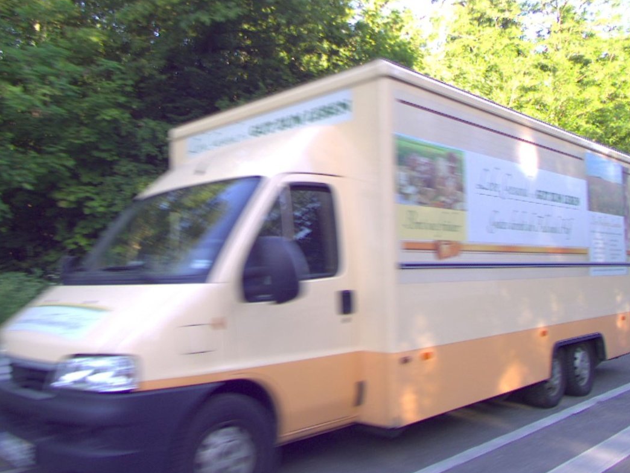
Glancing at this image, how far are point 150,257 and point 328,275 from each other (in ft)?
3.83

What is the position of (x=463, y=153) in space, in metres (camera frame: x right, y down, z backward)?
(1.13, -0.62, -4.87)

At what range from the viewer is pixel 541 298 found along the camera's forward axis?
5.84 metres

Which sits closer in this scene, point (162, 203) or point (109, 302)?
point (109, 302)

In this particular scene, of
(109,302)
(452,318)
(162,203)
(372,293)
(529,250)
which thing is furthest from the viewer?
(529,250)

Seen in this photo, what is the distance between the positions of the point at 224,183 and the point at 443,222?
5.51 ft

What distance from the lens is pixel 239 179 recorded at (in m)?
3.97

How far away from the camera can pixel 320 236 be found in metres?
4.62

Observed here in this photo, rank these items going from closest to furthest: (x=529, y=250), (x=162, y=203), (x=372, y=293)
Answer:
(x=372, y=293) → (x=162, y=203) → (x=529, y=250)

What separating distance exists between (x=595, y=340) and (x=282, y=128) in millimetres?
4570

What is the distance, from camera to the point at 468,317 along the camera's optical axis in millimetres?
4807

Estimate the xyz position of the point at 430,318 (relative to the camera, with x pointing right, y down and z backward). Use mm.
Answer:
(801, 554, -4375)

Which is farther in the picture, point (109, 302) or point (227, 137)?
point (227, 137)

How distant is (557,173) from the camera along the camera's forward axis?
20.7 ft

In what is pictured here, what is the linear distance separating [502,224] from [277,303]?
8.37 ft

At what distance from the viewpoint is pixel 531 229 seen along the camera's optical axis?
5774 millimetres

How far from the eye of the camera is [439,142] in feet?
15.2

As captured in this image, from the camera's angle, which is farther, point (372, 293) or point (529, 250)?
point (529, 250)

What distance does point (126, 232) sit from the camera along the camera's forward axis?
4.66 meters

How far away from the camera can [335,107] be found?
14.6ft

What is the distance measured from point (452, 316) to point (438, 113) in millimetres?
1460

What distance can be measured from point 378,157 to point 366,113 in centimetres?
32

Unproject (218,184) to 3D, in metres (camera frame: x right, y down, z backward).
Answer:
(-0.67, -0.35, -4.12)
